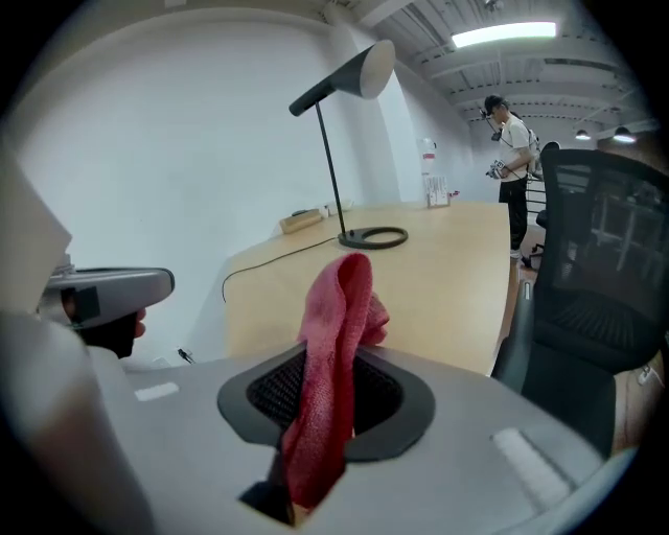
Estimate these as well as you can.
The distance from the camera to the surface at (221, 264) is 31.2 in.
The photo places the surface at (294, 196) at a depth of 38.2 in.
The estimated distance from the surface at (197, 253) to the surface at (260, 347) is 32.7 in.
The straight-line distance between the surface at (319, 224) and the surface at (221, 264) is 24.2 in.
